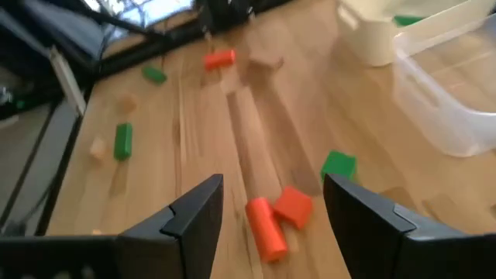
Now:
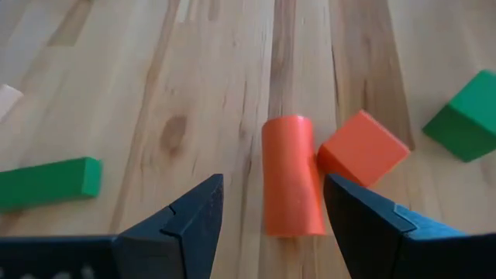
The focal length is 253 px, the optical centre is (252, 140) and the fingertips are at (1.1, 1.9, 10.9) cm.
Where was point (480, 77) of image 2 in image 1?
[333, 154]
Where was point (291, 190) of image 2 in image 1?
[266, 234]
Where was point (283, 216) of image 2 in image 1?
[265, 248]
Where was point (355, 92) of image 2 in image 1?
[288, 179]
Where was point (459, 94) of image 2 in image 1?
[325, 165]
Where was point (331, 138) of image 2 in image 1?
[277, 204]
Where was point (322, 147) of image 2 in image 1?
[274, 209]
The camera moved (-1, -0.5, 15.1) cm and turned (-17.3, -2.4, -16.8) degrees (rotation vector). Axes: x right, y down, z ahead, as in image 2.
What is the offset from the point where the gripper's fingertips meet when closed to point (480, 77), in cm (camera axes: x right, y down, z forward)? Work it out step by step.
Match in image 1: (333, 154)
Lens distortion: small
Corrected for the turn = (333, 154) rotated by (17.3, 2.4, 16.8) degrees = (350, 103)
Disparity in x = 350 − 480 = -130 px
Pixels from centre = 350 − 252 = 98 px
Depth = (focal length × move right − pixels from centre × move ahead) / disparity = (253 × (-1) − 98 × 15.1) / (-130) = (-253 − 1479.8) / (-130) = -1732.8 / (-130) = 13.3 cm
Right of the camera ≈ 12.2 cm
Down from the camera ≈ -3.3 cm
Offset = (right, down, depth) − fingertips = (12.2, -3.3, 13.3) − (1.1, 1.9, 10.9) = (11.1, -5.2, 2.4) cm
Would closing now pinch that exact spot? no
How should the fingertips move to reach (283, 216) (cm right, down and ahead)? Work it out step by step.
Match in image 1: (265, 248)
Lens distortion: small
Corrected for the turn = (265, 248) rotated by (17.3, 2.4, 16.8) degrees = (255, 167)
Disparity in y = 167 − 216 = -49 px
Pixels from centre = 167 − 140 = 27 px
Depth = (focal length × move down − pixels from centre × move ahead) / disparity = (253 × (-0.5) − 27 × 15.1) / (-49) = (-126.5 − 407.7) / (-49) = -534.2 / (-49) = 10.9 cm
Right of the camera = (x − centre x) × depth / focal length = (283 − 252) × 10.9 / 253 = 1.3 cm
Down from the camera = (y − centre y) × depth / focal length = (216 − 140) × 10.9 / 253 = 3.3 cm
Offset = (right, down, depth) − fingertips = (1.3, 3.3, 10.9) − (1.1, 1.9, 10.9) = (0.2, 1.4, 0.0) cm
Would closing now pinch that exact spot? maybe
